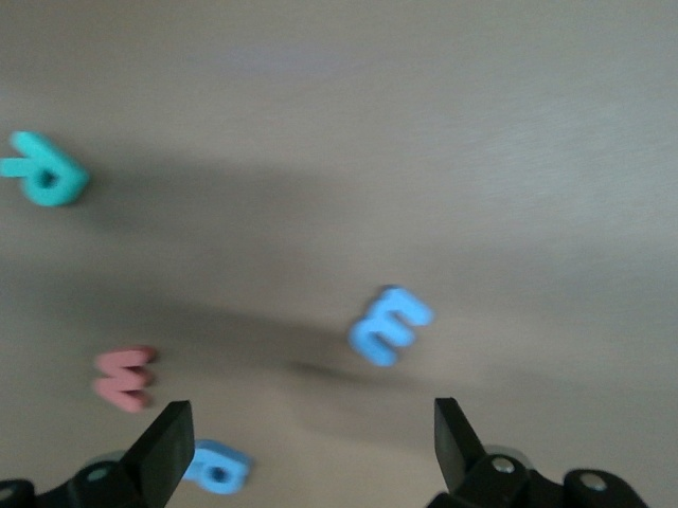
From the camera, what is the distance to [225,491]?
0.723 ft

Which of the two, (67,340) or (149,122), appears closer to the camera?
(149,122)

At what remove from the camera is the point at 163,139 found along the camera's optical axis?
0.638ft

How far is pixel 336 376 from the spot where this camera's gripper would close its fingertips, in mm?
49

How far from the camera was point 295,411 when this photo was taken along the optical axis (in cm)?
21.7

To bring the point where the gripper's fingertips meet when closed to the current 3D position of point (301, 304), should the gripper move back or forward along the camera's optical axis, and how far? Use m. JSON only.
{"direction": "forward", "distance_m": 0.042}

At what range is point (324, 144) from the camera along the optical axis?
191mm

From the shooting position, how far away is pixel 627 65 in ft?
0.580

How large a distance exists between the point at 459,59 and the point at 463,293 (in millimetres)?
108

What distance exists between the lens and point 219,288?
207mm

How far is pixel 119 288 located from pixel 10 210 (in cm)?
6.7

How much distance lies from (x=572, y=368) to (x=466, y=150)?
0.398 feet

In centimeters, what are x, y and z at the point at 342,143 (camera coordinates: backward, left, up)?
(-19.0, -0.1, 5.2)

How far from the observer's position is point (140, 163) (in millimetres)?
197

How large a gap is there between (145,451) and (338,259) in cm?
11.5

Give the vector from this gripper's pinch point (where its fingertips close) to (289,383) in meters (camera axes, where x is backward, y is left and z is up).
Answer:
(-0.051, 0.016, -0.007)

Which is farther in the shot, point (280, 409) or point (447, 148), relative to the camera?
point (280, 409)

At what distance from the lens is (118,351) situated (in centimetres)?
21.4

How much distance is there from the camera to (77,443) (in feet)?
0.753

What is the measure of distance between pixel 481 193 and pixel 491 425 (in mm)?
121

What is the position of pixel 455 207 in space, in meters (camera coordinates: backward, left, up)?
(-0.193, -0.053, 0.022)

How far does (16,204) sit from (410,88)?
203 mm

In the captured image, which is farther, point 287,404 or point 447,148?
point 287,404

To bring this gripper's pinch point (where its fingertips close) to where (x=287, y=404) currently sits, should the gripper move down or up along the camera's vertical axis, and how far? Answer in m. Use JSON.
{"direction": "down", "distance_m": 0.019}

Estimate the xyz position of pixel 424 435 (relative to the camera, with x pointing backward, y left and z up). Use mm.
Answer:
(-216, -44, -95)
